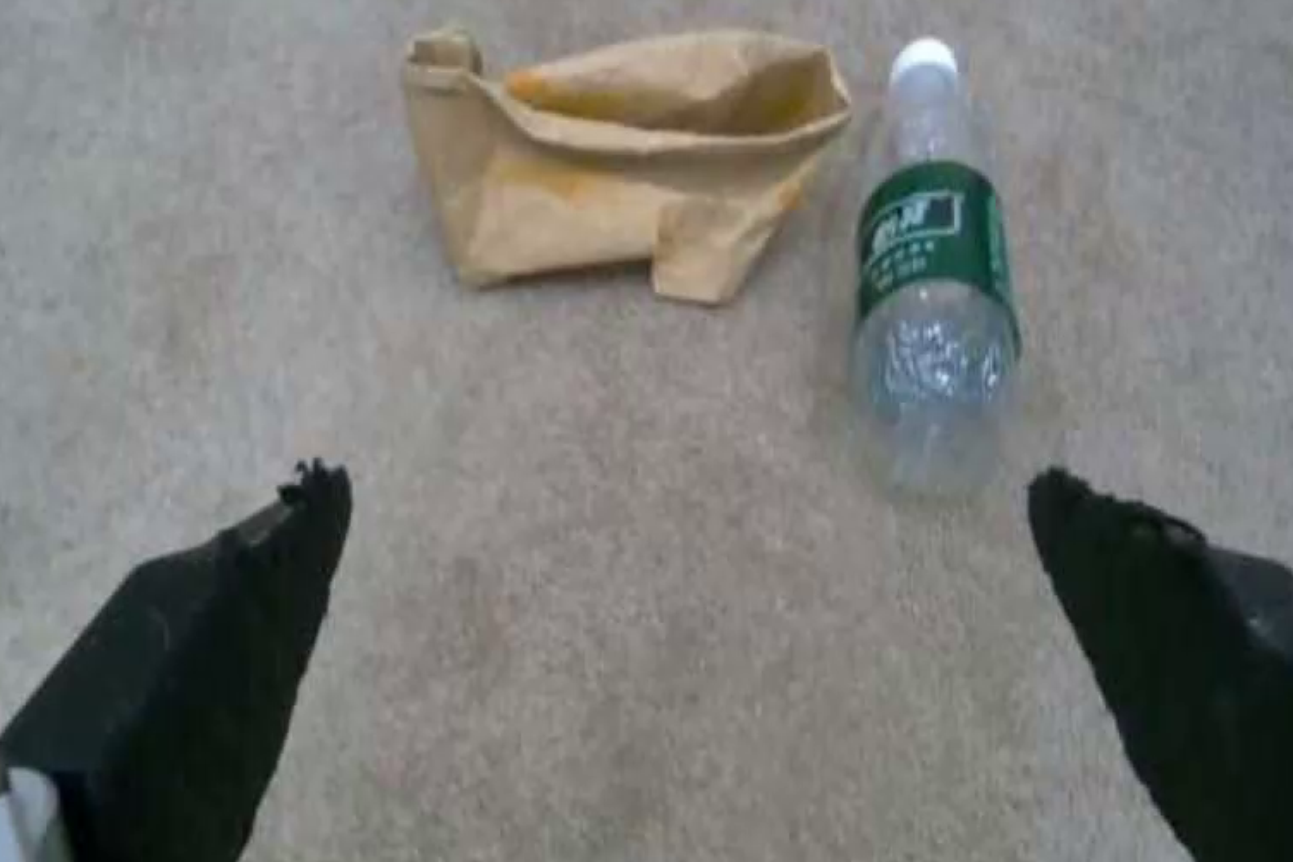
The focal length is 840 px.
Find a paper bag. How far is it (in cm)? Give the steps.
Location: (625, 157)
Edge pixels: (418, 166), (817, 166)
Size in pixels = 817 - 418 = 399 px
Actual size ~ 17.2 cm
Distance = focal length * actual size / size in pixels = 840 * 17.2 / 399 = 36.2 cm
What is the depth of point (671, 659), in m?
0.303
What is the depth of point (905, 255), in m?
0.311
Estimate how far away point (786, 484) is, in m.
0.336
